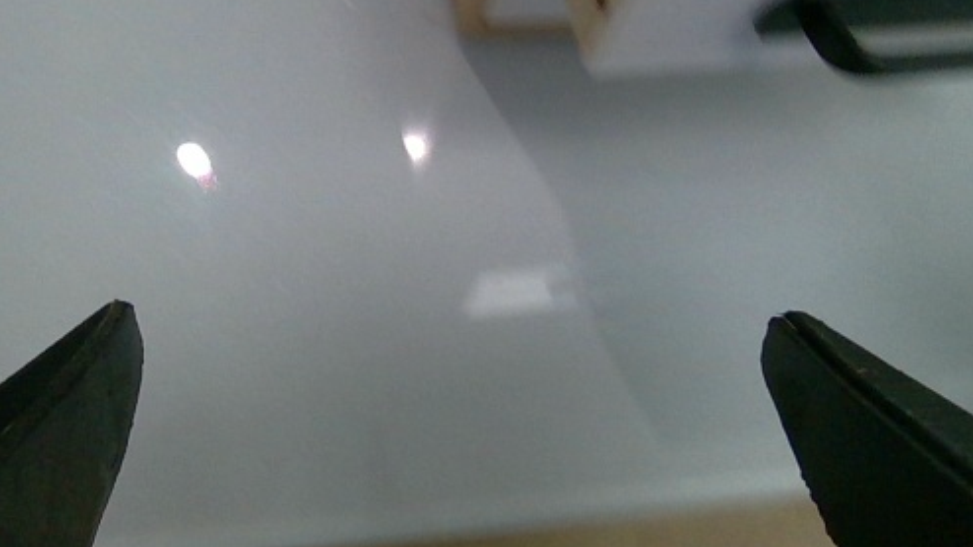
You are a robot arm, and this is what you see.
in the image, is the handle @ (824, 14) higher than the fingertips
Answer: yes
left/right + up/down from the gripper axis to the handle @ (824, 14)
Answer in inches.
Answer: right: 6.4 inches, down: 1.1 inches
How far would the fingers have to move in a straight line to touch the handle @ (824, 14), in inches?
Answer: 10.5 inches
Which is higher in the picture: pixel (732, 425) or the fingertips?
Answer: the fingertips
